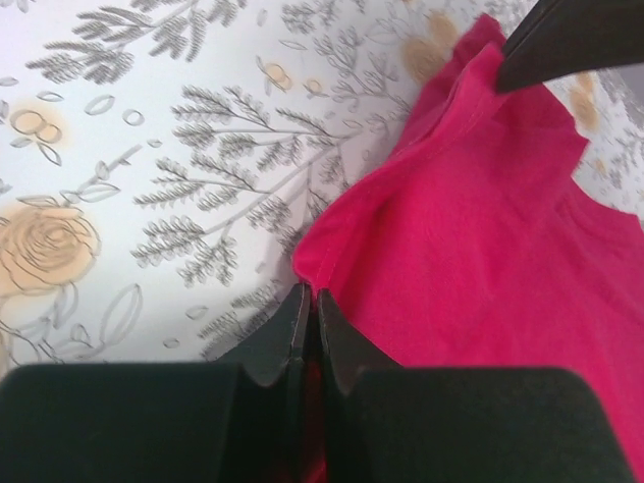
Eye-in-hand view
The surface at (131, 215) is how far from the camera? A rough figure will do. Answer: It's 14 cm away.
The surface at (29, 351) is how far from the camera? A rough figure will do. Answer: It's 11 cm away.
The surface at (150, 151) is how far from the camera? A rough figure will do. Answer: It's 14 cm away.
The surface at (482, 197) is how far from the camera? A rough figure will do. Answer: It's 22 cm away.
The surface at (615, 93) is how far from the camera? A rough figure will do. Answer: It's 38 cm away.
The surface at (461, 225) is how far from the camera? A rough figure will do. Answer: It's 20 cm away.
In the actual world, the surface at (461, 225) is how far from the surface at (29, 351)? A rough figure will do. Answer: Approximately 18 cm.
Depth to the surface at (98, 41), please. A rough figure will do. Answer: Roughly 15 cm from the viewpoint.
